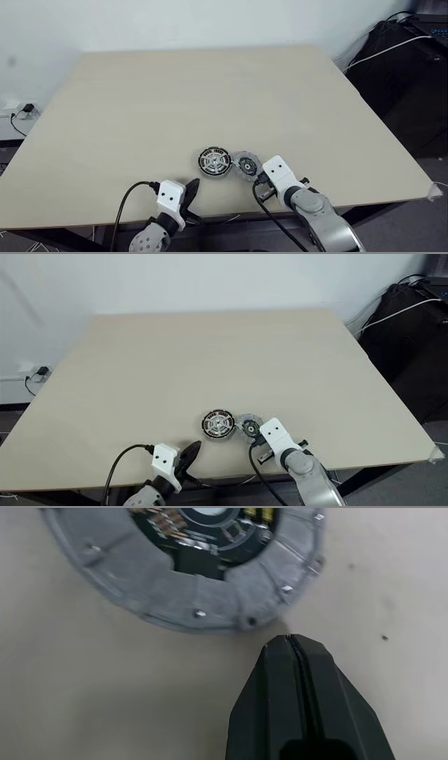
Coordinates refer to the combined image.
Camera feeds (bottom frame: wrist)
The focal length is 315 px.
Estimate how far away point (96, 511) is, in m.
0.081
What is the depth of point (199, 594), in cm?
8.7
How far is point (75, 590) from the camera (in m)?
0.082
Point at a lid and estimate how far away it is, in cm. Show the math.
Pixel: (199, 590)
Edge pixels: (47, 525), (323, 525)
Size in pixels = 323 - 47 = 276 px
Physical size ≈ 8.3 cm
Distance from the camera = focal length * physical size / size in pixels = 315 * 8.3 / 276 = 9.5 cm
